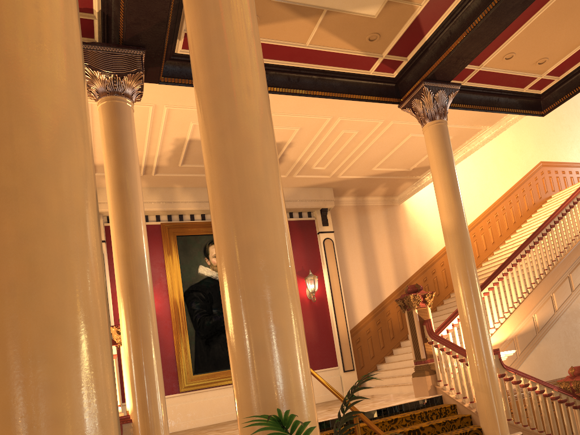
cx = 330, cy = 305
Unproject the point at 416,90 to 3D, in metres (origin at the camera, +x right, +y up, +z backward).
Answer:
(1.19, 3.04, -6.96)

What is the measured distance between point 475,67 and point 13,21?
7354 mm

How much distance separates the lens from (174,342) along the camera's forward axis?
31.8 ft

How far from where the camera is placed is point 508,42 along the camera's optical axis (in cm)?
677

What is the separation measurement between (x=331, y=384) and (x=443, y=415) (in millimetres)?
4136

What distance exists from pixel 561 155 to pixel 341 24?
12.4 m

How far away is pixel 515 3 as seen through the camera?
5582 millimetres

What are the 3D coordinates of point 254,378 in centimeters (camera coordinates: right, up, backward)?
(-30, -30, -205)

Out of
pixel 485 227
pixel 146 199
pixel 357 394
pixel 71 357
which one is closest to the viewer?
pixel 71 357

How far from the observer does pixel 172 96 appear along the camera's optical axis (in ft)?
22.7

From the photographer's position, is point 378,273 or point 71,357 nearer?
point 71,357

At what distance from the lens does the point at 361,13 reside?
5762mm

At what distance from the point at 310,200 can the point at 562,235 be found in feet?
17.4

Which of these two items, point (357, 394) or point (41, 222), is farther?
point (357, 394)

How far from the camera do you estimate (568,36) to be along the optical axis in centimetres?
692

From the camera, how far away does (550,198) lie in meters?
15.0

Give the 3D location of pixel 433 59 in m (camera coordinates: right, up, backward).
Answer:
(1.35, 3.30, -6.60)

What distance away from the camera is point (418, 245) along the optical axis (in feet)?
42.2

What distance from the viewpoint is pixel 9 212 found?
3.35 ft

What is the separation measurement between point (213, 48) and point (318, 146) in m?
7.14

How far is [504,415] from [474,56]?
475 cm

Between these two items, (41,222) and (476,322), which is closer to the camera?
(41,222)

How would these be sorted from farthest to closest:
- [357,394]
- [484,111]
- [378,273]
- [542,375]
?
[378,273]
[357,394]
[542,375]
[484,111]
